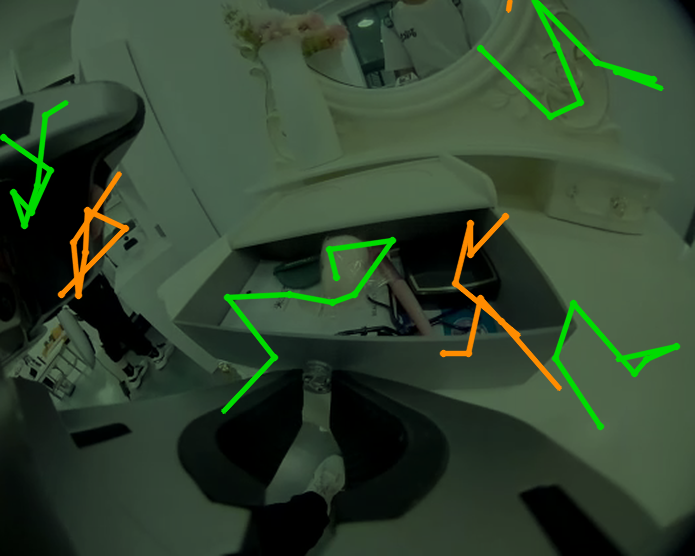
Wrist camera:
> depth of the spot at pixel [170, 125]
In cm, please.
The distance between the camera and the spot at pixel [170, 125] comes out to 52.7 cm.
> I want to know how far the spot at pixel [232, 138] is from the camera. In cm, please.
Relative to the camera, the spot at pixel [232, 138] sits at a depth of 47.8 cm.
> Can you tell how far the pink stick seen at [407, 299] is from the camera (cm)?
The pink stick seen at [407, 299] appears at a camera distance of 13.4 cm.
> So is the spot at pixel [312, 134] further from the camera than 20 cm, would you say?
yes
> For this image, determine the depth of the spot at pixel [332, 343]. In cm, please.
The depth of the spot at pixel [332, 343] is 10.4 cm.
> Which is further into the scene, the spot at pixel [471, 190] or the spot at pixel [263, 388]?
Between the spot at pixel [471, 190] and the spot at pixel [263, 388], the greater distance from the camera belongs to the spot at pixel [471, 190].
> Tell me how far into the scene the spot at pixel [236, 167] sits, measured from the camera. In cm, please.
The spot at pixel [236, 167] lies at roughly 56.1 cm from the camera.
